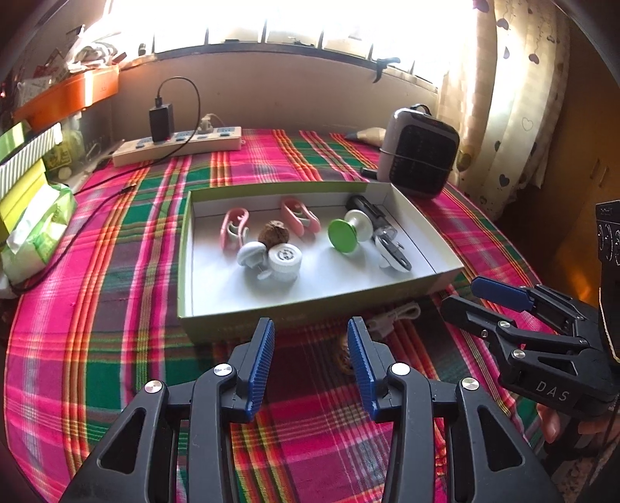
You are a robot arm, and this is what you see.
The spot at x=183, y=180 and the spot at x=295, y=284: which is further from the camera?
spot at x=183, y=180
Out of the spot at x=205, y=300 and the spot at x=350, y=199, which one is the farther away?
spot at x=350, y=199
Along the viewing direction, how far away is the spot at x=352, y=263? [cm] Number only.
22
Would you say the spot at x=308, y=391 sits under 9 centimeters away from the camera?
no
What is the distance between the camera and the spot at x=226, y=332? [cm] Number only.
14
distance the spot at x=226, y=332 and the spot at x=295, y=284
[cm] Number only.
7
